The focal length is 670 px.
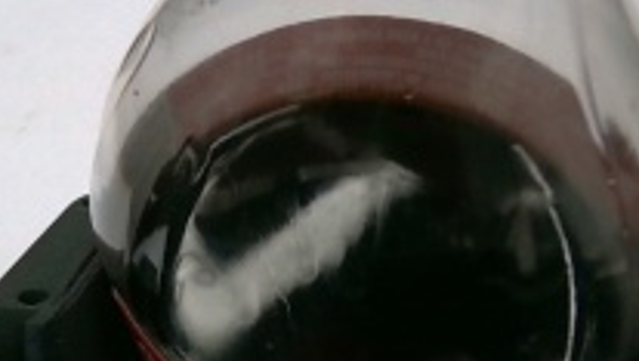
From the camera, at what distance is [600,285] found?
7.1cm

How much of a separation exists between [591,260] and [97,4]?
0.284 meters

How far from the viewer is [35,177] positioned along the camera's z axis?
243mm

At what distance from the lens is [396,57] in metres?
0.068

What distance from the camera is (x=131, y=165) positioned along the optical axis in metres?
0.076

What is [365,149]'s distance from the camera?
67 millimetres

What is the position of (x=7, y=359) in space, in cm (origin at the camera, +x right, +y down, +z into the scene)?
(-3.5, 2.0, 7.3)

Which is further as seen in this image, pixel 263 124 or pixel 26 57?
pixel 26 57

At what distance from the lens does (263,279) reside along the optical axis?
0.067 metres

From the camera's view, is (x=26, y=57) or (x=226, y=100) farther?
(x=26, y=57)

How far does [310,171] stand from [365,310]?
15mm

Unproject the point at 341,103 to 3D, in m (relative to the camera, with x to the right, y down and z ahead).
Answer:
(0.002, -0.008, 0.068)

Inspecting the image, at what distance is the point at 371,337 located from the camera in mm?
66

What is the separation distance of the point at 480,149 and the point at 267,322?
0.090 feet

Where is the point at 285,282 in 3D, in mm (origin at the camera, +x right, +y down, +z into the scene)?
(-3, 10, 67)

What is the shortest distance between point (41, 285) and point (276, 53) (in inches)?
1.52

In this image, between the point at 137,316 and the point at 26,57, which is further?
the point at 26,57

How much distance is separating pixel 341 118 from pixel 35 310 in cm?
4.0

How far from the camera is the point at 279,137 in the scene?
0.068 meters

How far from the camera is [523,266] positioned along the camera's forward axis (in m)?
0.067

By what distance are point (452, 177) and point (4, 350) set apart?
5.2 centimetres
